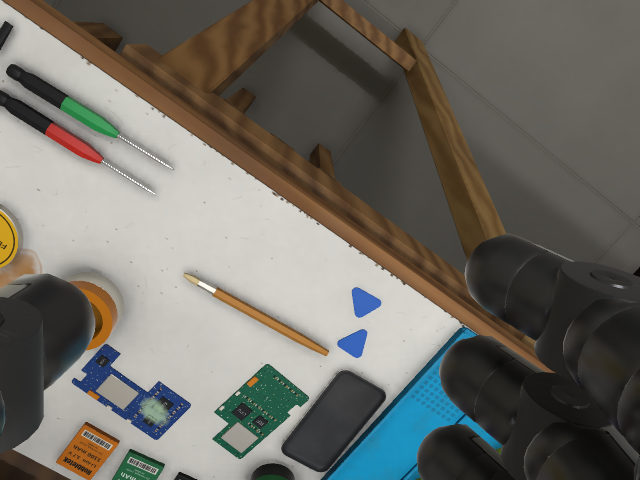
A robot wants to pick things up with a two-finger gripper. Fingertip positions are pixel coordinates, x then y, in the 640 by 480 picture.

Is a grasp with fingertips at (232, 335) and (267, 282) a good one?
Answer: Yes

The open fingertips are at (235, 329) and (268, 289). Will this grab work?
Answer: Yes

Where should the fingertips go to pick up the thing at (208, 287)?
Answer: [[253, 335], [280, 301]]

